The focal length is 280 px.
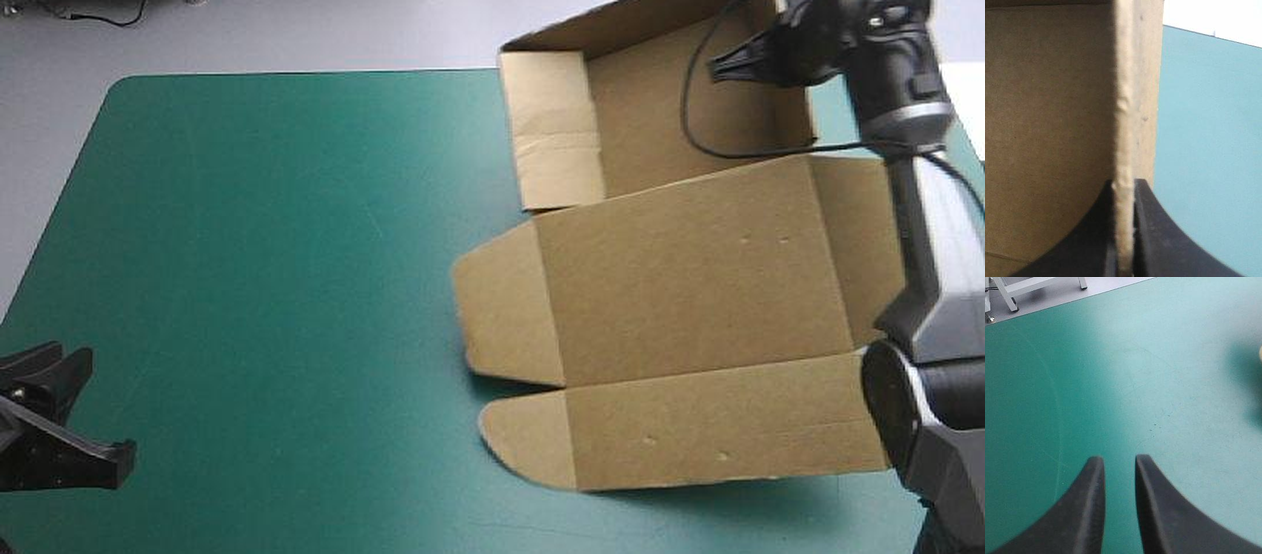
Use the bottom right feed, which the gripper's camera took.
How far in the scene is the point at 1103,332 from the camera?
66.6 cm

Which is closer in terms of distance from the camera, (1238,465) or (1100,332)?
(1238,465)

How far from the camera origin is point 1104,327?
676mm

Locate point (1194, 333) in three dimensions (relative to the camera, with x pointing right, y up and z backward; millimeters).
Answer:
(153, 179, -618)

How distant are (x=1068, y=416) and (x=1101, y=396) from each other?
0.248 feet

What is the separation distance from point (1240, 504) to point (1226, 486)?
3.0cm

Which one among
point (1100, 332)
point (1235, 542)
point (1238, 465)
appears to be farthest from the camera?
point (1100, 332)

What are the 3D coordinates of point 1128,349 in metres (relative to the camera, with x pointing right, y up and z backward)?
(0.012, 0.146, -0.621)

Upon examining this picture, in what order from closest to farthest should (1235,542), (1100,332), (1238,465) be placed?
(1235,542) < (1238,465) < (1100,332)

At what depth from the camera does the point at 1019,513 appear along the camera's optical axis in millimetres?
458

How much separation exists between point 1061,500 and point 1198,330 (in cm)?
60.4

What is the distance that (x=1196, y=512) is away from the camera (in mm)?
78

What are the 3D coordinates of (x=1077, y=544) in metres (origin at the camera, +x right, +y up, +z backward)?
(-0.010, -0.027, -0.062)

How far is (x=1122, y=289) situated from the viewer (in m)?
0.751

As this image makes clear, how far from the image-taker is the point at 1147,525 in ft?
0.294

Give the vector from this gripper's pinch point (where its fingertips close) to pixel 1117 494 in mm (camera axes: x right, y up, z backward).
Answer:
(-8, -97, -330)

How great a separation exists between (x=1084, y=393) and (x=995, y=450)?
0.196m

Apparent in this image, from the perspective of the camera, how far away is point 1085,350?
25.18 inches

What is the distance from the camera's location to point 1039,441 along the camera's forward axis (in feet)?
1.724

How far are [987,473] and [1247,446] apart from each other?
44.1cm

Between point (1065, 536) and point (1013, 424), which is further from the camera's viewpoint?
point (1013, 424)

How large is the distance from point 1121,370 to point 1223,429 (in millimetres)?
232

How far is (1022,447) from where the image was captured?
0.524 meters

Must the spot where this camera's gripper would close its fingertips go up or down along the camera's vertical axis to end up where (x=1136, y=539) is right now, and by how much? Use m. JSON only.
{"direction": "down", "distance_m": 0.149}

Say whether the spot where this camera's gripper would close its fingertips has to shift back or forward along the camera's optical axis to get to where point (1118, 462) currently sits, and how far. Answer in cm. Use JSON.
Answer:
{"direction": "forward", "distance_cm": 35.8}

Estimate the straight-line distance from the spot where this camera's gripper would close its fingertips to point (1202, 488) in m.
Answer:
0.350

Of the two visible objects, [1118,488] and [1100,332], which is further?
[1100,332]
